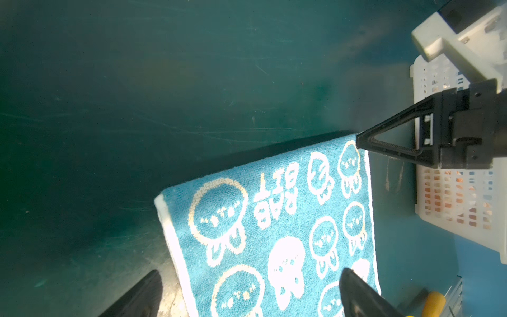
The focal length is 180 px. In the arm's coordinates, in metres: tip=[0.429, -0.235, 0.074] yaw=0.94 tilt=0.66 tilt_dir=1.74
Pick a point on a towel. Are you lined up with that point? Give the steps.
Towel: pixel (266, 226)
Going straight down, the gripper lands at: (216, 232)
Offset right in the picture: about 0.049 m
Offset up in the picture: about -0.004 m
Picture right, in the arm's axes = (cos(yaw), sin(yaw)) = (cos(0.94), sin(0.94)) = (0.590, 0.808)
Picture up, in the arm's axes = (-sin(yaw), cos(yaw)) = (-0.808, 0.590)
Move = offset right * picture right + offset up * picture up = 0.049 * (0.590, 0.808) + (-0.004) * (-0.808, 0.590) = (0.032, 0.037) m
New position = tip + move = (0.429, -0.235) + (0.032, 0.037) = (0.461, -0.198) m
Length of the move = sqrt(0.032^2 + 0.037^2) = 0.049 m
Lined up (within 0.02 m)? 0.049 >= 0.02, so no
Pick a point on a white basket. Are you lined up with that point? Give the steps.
White basket: pixel (456, 209)
Going straight down, the gripper lands at: (216, 232)
Offset right in the picture: about 0.367 m
Offset up in the picture: about -0.016 m (measured parallel to the ground, though from here the point appears above the landing spot)
Picture right, in the arm's axes = (cos(yaw), sin(yaw)) = (cos(0.94), sin(0.94)) = (0.590, 0.808)
Picture up, in the arm's axes = (-sin(yaw), cos(yaw)) = (-0.808, 0.590)
Move = offset right * picture right + offset up * picture up = 0.367 * (0.590, 0.808) + (-0.016) * (-0.808, 0.590) = (0.229, 0.287) m
New position = tip + move = (0.429, -0.235) + (0.229, 0.287) = (0.658, 0.052) m
Length of the move = sqrt(0.229^2 + 0.287^2) = 0.367 m
Lined up (within 0.02 m)? 0.367 >= 0.02, so no
